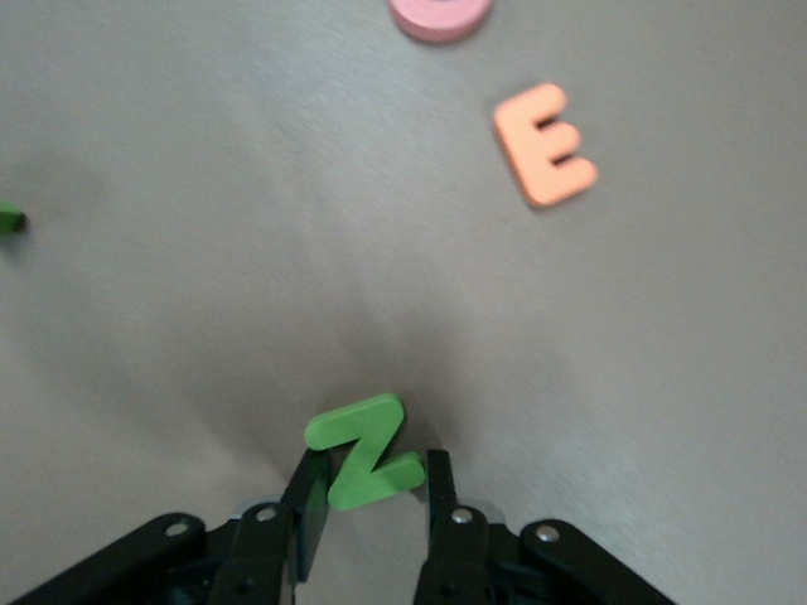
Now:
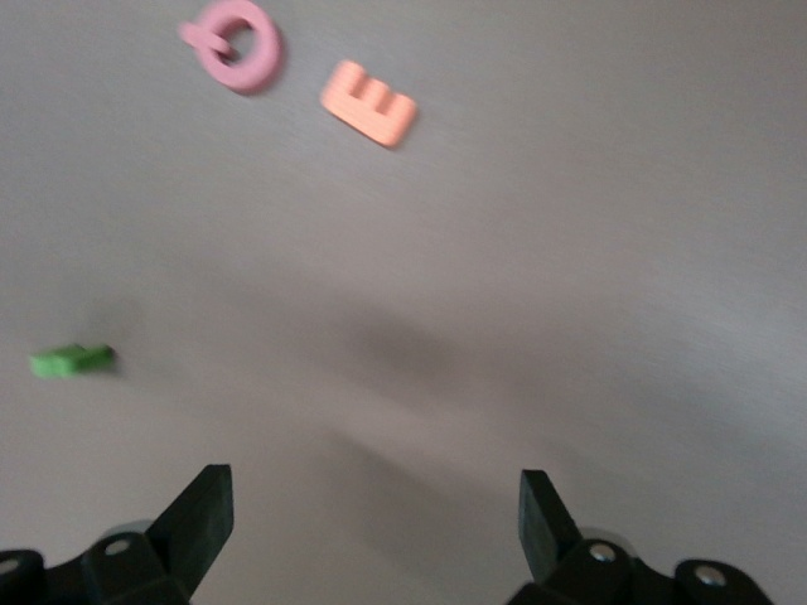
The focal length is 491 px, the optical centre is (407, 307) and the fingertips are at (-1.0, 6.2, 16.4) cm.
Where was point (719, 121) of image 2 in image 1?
out of view
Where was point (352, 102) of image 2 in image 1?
[529, 133]
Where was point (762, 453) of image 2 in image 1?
out of view
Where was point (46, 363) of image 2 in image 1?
out of view
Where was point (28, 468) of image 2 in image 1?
out of view
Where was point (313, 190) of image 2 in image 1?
[416, 199]
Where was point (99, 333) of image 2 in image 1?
[22, 192]
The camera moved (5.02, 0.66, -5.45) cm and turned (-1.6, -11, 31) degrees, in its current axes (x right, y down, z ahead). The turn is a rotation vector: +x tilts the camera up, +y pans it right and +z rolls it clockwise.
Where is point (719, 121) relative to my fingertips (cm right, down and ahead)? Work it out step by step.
Same point in image 1: out of view, so can't triangulate
Depth by eye: about 18.2 cm
Right of the camera: about 11.7 cm
Down from the camera: about -7.0 cm
Offset = (right, down, depth) - fingertips = (11.7, -7.0, 18.2) - (-1.0, 6.2, 16.4) = (12.7, -13.2, 1.8) cm
Between the fingers? no
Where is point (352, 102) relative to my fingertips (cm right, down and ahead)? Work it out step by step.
Same point in image 1: (529, 133)
Lens distortion: small
Corrected for the turn = (529, 133) rotated by (1.6, 11, -31) degrees = (511, 43)
Parallax in x = 511 - 352 = 159 px
Pixels from centre = 511 - 407 = 104 px
Depth = (focal length * move right - pixels from centre * move ahead) / parallax = (491 * 5.02 - 104 * (-5.45)) / 159 = (2464.82 - (-566.8)) / 159 = 3031.62 / 159 = 19.1 cm
Right of the camera = (x - centre x) * depth / focal length = (352 - 407) * 19.1 / 491 = -2.1 cm
Down from the camera = (y - centre y) * depth / focal length = (102 - 307) * 19.1 / 491 = -8.0 cm
Offset = (right, down, depth) - fingertips = (-2.1, -8.0, 19.1) - (-1.0, 6.2, 16.4) = (-1.1, -14.2, 2.7) cm
Between the fingers? no
